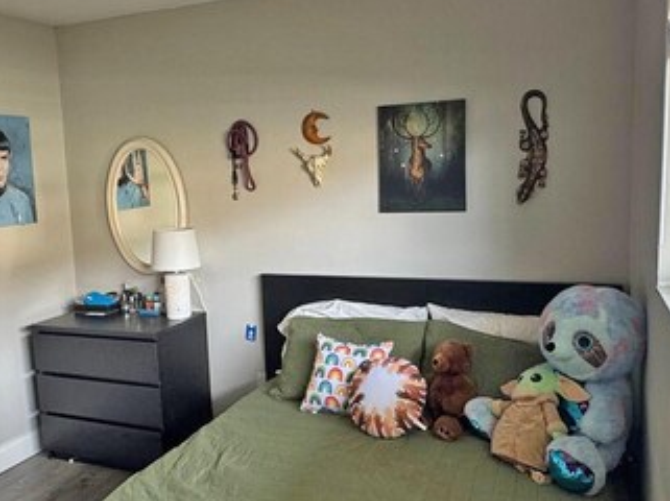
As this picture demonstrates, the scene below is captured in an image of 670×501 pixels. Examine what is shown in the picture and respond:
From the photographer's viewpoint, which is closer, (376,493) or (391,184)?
(376,493)

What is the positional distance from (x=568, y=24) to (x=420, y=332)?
4.49 feet

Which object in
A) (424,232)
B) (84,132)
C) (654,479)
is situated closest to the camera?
(654,479)

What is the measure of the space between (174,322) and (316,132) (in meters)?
1.17

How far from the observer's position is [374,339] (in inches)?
105

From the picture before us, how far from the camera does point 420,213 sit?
2.89m

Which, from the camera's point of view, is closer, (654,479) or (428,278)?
(654,479)

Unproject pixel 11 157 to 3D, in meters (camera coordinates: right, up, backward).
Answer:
(-1.66, 0.47, -3.14)

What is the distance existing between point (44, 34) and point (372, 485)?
292 cm

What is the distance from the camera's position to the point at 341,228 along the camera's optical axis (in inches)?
119

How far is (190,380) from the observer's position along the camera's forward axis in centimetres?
315

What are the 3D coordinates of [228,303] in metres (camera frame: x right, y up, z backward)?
(-0.56, -0.28, -3.27)

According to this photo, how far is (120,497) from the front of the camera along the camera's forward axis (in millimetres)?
1874

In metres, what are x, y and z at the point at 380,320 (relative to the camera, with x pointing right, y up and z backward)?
(0.19, -0.30, -2.73)

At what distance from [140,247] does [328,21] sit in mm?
1540

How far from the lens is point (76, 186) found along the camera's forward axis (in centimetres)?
353

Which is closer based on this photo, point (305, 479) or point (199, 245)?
point (305, 479)

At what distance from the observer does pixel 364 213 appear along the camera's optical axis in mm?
2973

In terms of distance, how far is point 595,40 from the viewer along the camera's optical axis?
2.58 metres

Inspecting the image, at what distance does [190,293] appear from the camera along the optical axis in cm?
332

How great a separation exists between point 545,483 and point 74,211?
111 inches

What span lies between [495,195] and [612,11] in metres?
0.82

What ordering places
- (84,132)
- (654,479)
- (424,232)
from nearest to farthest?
1. (654,479)
2. (424,232)
3. (84,132)
